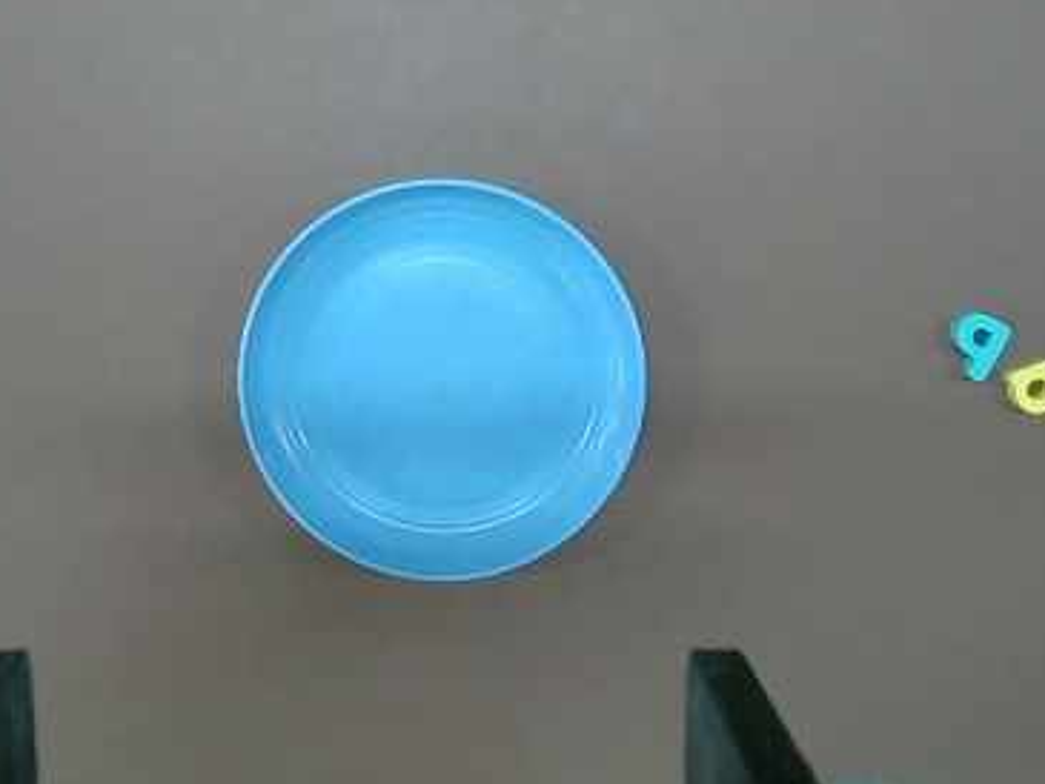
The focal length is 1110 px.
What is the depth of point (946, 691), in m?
0.569
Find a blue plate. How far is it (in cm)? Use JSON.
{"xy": [439, 350], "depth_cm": 55.7}
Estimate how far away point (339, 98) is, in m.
0.554
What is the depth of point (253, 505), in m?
0.569
